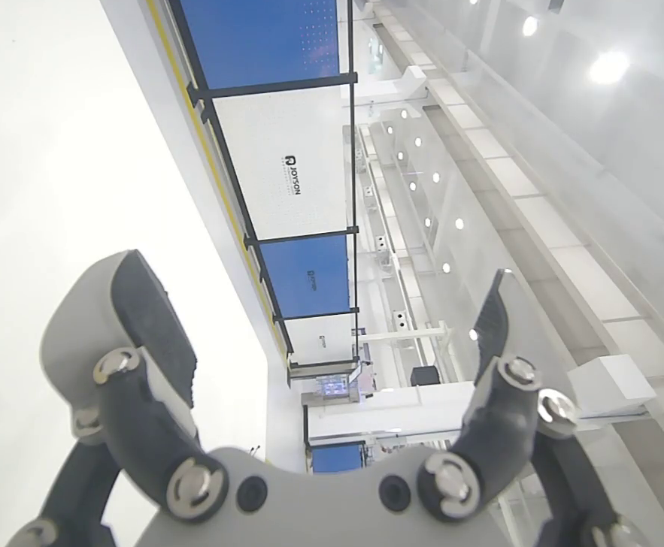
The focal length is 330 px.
Operator: Quick sanity check: the surface at (x=602, y=127) more than 1.5 meters out from the camera?
Robot: Yep
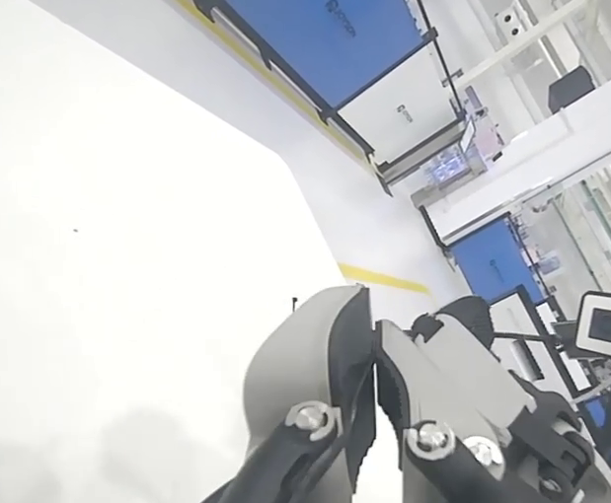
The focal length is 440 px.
Operator: Quick sanity check: the surface at (x=435, y=492) more than 0.1 meters out from the camera?
Robot: Nope
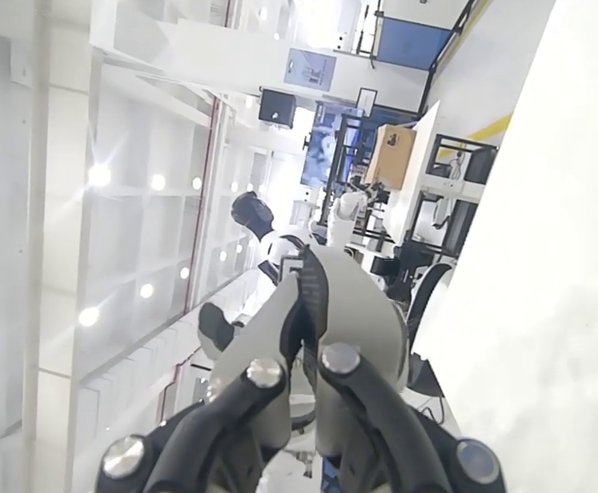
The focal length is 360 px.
Operator: Quick sanity check: the surface at (x=65, y=82) more than 2 meters out from the camera?
Robot: Yep
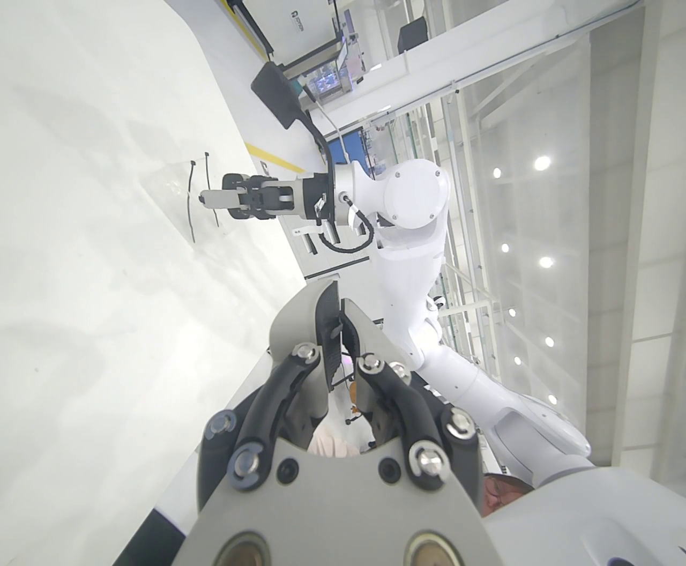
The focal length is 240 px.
Operator: Quick sanity check: the surface at (x=102, y=474) more than 0.1 meters out from the camera?
Robot: Yep
